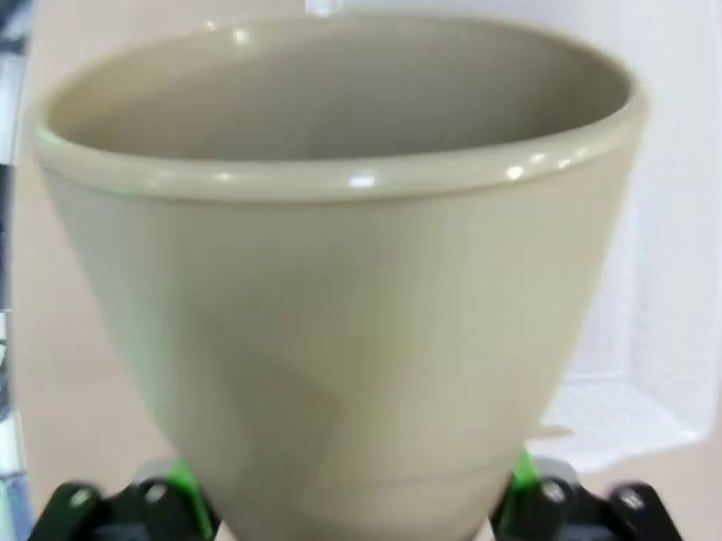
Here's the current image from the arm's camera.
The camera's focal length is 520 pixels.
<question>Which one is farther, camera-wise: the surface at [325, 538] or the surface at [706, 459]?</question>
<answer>surface at [706, 459]</answer>
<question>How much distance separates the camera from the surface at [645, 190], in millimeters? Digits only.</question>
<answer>295</answer>
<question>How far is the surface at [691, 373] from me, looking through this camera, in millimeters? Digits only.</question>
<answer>301</answer>
